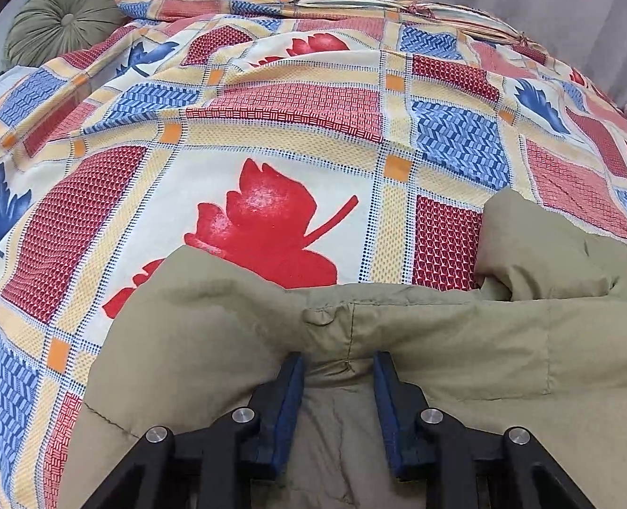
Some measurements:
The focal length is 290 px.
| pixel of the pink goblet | not in this picture |
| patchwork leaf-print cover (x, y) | x=265, y=152 |
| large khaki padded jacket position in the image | x=454, y=341 |
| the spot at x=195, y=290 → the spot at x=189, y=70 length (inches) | 10.2 |
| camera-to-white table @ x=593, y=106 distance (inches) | can't see any white table |
